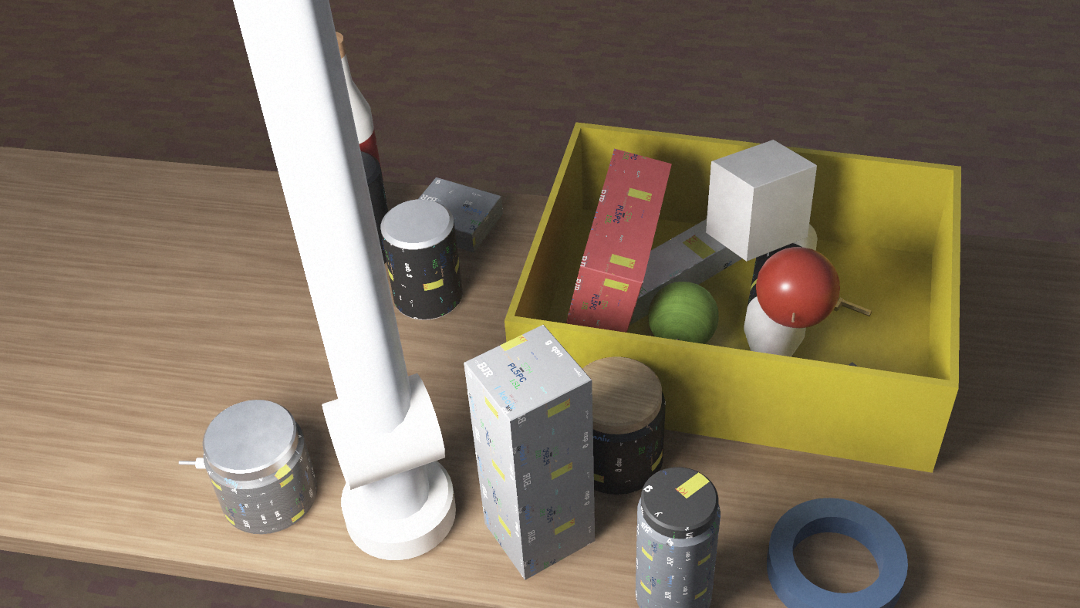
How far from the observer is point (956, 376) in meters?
1.057

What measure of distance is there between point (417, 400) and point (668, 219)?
18.83 inches

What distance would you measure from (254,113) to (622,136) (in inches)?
72.37

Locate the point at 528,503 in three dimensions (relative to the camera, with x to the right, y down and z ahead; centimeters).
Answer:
(-0.9, 16.2, 99.8)

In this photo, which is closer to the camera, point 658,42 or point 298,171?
point 298,171

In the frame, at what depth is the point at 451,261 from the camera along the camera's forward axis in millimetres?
1257

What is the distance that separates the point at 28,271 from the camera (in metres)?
1.376

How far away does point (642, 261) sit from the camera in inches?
45.66

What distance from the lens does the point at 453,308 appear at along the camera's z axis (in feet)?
4.257

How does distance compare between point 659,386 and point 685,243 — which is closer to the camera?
point 659,386

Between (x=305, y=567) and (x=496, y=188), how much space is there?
5.619 ft

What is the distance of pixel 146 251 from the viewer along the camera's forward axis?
139.1 centimetres

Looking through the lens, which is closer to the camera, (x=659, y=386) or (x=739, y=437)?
(x=659, y=386)

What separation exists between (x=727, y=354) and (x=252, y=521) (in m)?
0.447

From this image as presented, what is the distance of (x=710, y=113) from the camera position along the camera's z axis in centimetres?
288.6

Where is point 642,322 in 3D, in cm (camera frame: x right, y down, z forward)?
(10.7, 2.0, 127.6)

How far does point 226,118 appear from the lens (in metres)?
2.952
